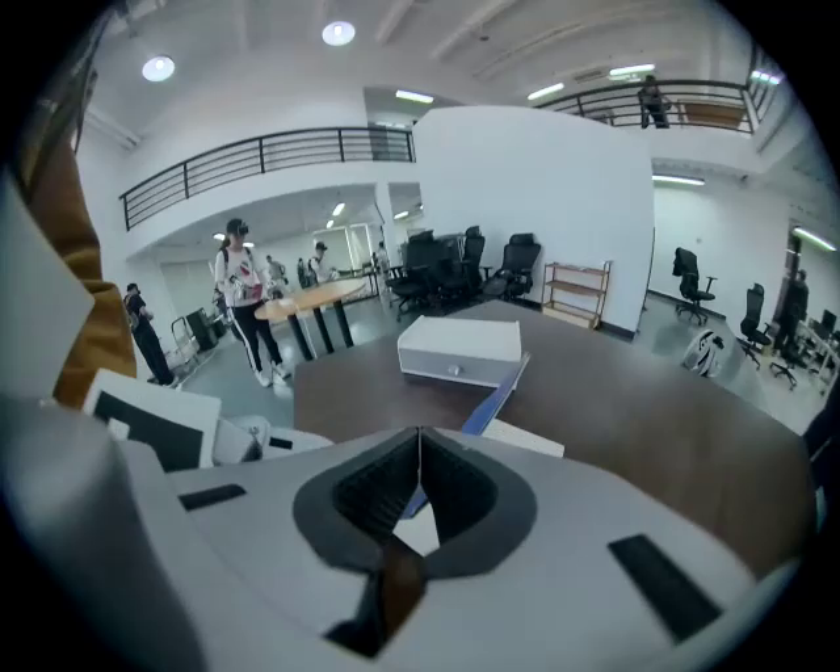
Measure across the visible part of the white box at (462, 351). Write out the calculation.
True size ~ 25.0 cm
Edges: (397, 347), (522, 355)
Size in pixels = sqrt((522 - 397)**2 + (355 - 347)**2) = 125 px
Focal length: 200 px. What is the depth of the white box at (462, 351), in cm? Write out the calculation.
Depth = focal length * true size / size in pixels = 200 * 25.0 / 125 = 40.0 cm
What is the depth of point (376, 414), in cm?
34.7
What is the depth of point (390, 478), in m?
0.076
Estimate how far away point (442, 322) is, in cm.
49.7
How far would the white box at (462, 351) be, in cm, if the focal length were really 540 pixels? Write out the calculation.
Depth = focal length * true size / size in pixels = 540 * 25.0 / 125 = 108.0 cm
